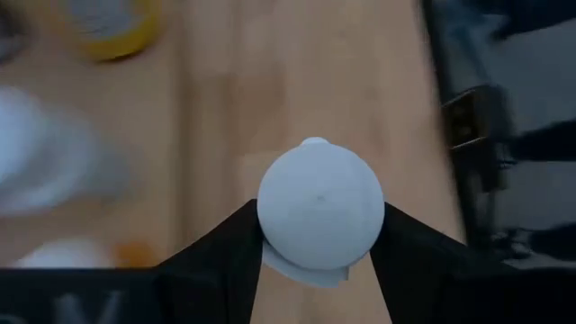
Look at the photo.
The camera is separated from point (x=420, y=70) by 30 cm.
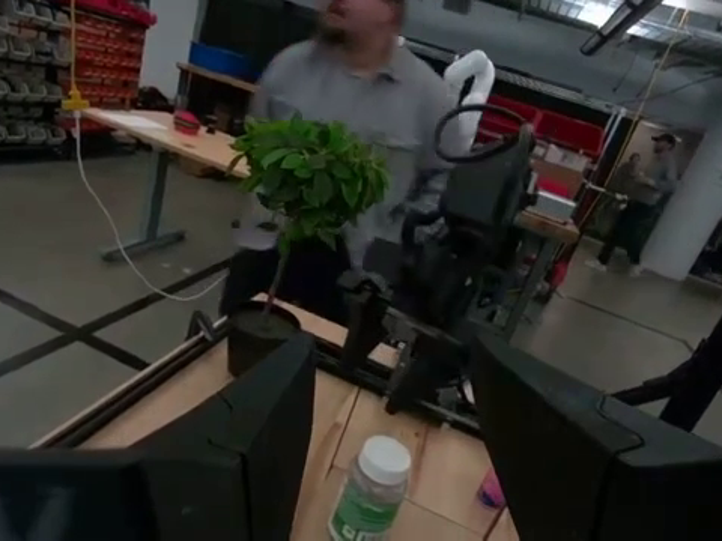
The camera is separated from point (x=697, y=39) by 410 cm.
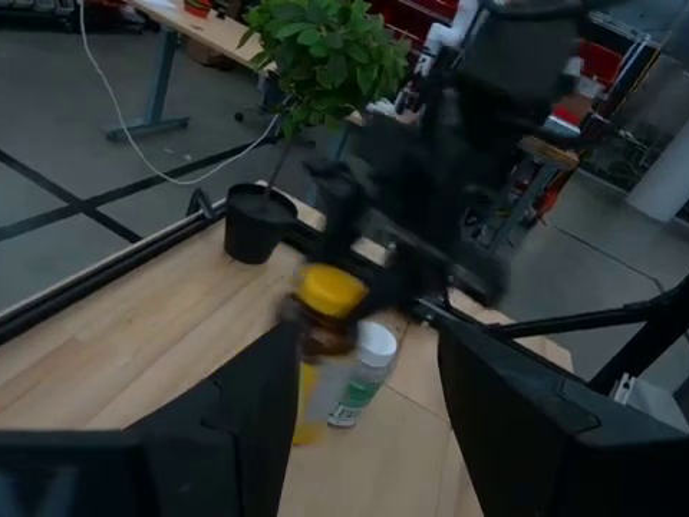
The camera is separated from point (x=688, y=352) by 326 cm.
